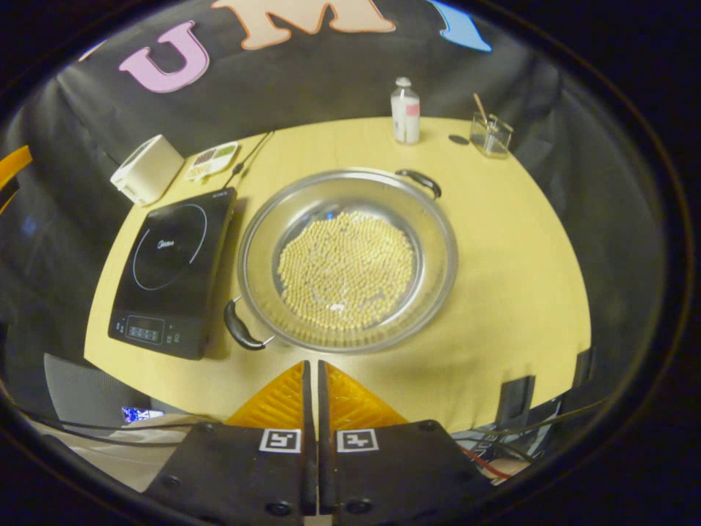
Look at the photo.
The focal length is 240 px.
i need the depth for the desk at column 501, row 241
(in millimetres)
Somewhere near 341 mm.
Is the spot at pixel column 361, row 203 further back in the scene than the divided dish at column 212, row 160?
No.
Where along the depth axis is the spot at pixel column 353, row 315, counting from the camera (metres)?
Its depth is about 0.31 m.
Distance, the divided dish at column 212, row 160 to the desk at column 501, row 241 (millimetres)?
Just about 752 mm.
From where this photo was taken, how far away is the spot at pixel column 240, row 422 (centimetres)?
About 7 cm from the camera.
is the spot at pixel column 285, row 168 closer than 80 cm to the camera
Yes.
